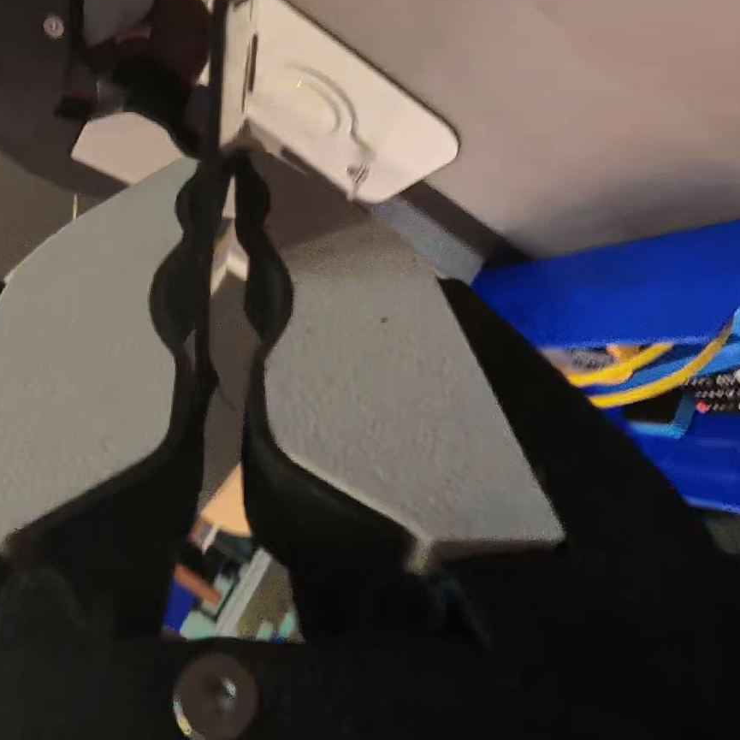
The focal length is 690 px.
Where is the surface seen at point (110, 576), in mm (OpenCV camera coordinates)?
(-27, 21, 73)

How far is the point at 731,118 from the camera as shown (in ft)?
1.335

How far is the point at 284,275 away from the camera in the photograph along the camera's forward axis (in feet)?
0.308

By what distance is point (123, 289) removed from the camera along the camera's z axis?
0.287 ft

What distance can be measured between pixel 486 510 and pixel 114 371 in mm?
42

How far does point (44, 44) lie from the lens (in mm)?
161

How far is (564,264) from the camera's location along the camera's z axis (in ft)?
1.924

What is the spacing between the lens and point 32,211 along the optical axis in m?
0.472

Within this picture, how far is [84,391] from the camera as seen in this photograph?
7.5 cm

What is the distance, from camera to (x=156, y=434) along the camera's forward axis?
72mm

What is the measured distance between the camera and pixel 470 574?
0.228 feet

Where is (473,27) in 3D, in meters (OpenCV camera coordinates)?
(0.064, -0.214, 0.415)

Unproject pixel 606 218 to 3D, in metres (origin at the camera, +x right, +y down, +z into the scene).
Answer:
(0.165, -0.116, 0.532)
